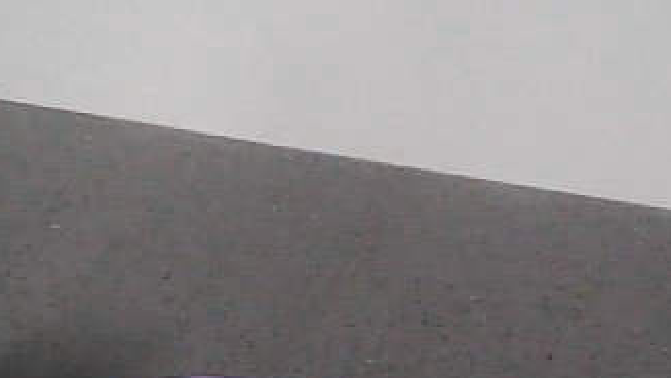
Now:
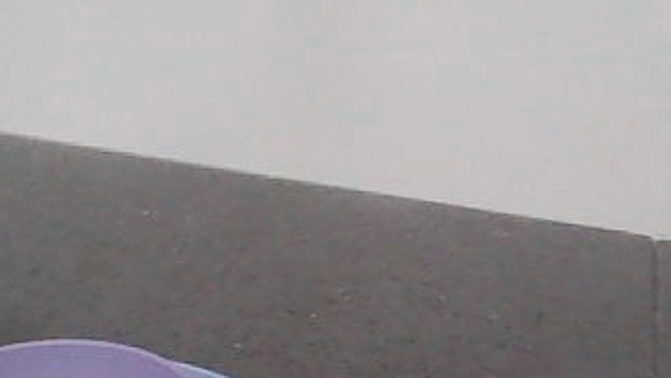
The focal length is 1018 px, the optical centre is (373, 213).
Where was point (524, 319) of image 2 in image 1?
[670, 333]
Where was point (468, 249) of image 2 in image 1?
[607, 249]
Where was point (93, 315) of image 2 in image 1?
[226, 325]
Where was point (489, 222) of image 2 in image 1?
[629, 217]
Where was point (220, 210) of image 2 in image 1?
[348, 205]
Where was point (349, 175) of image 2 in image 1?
[480, 165]
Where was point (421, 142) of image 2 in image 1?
[556, 132]
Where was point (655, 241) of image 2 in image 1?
out of view
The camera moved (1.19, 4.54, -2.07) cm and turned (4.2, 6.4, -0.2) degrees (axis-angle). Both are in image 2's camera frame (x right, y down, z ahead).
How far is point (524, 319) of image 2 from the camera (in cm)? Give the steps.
In image 1: (670, 333)
Lens distortion: small
With the camera's turn undone = (670, 333) rotated by (-4.2, -6.4, 0.2) degrees = (552, 406)
Disparity in y = 406 − 319 = 87 px
Pixels from centre = 406 − 213 = 193 px
Depth = (focal length × move down − pixels from centre × move ahead) ÷ disparity = (1018 × 4.54 − 193 × (-2.07)) ÷ 87 = (4621.72 − (-399.51)) ÷ 87 = 5021.23 ÷ 87 = 57.7 cm
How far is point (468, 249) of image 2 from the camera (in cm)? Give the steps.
In image 1: (607, 249)
Lens distortion: small
With the camera's turn undone = (607, 249) rotated by (-4.2, -6.4, 0.2) degrees = (490, 323)
Disparity in y = 323 − 249 = 74 px
Pixels from centre = 323 − 213 = 110 px
Depth = (focal length × move down − pixels from centre × move ahead) ÷ disparity = (1018 × 4.54 − 110 × (-2.07)) ÷ 74 = (4621.72 − (-227.7)) ÷ 74 = 4849.42 ÷ 74 = 65.5 cm
